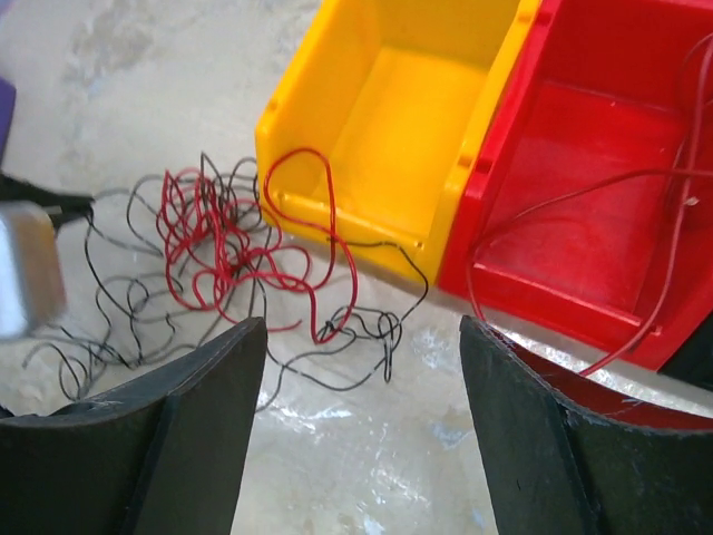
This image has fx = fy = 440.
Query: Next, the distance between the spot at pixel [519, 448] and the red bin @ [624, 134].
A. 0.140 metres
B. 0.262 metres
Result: B
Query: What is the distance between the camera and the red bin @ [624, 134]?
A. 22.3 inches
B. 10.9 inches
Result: B
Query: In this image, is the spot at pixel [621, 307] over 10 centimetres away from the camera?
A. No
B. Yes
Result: B
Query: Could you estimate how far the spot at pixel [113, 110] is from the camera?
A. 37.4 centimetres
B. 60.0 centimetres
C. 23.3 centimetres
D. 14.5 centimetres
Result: A
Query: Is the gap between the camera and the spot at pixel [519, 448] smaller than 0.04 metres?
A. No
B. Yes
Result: A
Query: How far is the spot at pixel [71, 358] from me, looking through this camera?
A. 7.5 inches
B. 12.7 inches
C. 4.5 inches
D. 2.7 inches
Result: B
